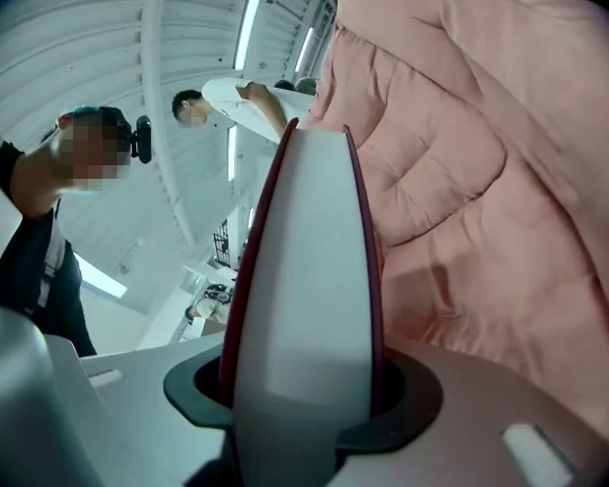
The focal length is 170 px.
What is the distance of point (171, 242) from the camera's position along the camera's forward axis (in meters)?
3.063

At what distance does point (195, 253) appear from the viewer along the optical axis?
3.895 m

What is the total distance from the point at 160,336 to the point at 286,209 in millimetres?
4568

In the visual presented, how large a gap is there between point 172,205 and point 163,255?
1.135m

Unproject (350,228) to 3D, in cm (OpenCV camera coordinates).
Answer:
(2.5, -0.8, 8.9)

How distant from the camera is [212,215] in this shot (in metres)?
4.248

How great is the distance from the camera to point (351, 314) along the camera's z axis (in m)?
0.070

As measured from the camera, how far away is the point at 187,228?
10.509 feet

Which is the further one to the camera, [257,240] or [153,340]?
[153,340]

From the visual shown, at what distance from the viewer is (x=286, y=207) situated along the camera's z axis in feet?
0.309

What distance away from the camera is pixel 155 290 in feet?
9.591

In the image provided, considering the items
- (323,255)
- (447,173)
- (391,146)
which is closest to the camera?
(323,255)

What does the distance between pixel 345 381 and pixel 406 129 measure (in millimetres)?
457

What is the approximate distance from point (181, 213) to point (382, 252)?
3.523m

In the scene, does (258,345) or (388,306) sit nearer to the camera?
(258,345)

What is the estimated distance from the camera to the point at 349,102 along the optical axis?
35.5cm

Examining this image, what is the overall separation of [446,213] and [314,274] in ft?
1.286

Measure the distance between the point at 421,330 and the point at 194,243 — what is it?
4.618m

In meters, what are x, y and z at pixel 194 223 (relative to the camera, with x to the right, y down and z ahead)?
(-2.604, -0.487, 3.573)

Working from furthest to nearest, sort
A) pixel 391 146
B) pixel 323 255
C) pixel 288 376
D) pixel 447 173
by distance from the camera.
pixel 391 146, pixel 447 173, pixel 323 255, pixel 288 376

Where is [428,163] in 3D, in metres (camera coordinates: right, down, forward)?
(0.273, -0.177, 0.308)

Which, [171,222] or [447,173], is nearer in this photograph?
[447,173]

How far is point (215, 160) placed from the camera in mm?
3300
